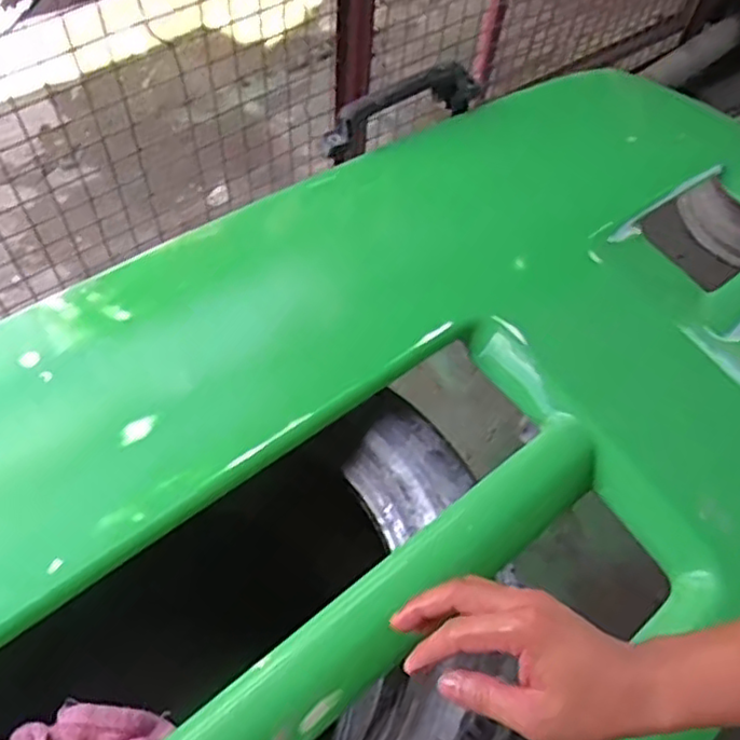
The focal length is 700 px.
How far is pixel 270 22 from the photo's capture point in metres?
1.141

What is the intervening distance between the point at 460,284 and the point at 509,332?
377 mm

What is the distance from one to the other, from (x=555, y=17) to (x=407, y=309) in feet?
3.332

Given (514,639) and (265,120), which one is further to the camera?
(265,120)

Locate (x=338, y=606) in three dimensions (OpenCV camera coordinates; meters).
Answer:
(-0.025, 0.183, 0.543)

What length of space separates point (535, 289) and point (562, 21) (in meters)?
0.987

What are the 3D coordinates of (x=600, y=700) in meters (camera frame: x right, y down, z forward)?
(0.130, 0.187, 0.397)

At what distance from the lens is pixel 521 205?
1036mm

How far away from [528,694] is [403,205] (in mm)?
749

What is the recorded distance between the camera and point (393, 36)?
1.417m

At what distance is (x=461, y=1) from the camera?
1.428 metres

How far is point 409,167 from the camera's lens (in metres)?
1.011

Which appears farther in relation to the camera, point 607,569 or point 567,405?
point 607,569

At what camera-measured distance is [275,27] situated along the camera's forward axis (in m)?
1.155

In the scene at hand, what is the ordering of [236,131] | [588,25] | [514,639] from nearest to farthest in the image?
[514,639]
[236,131]
[588,25]

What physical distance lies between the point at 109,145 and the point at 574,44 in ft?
4.194

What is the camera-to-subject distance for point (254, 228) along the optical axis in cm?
109.0

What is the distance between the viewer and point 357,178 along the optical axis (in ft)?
3.362

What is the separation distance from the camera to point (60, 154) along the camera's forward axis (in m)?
1.061

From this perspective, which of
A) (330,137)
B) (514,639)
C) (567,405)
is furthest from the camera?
(330,137)

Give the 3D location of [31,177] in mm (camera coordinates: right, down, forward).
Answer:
(-509, -290, 1056)

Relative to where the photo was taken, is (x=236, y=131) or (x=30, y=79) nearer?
(x=30, y=79)

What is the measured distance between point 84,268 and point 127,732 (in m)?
0.915
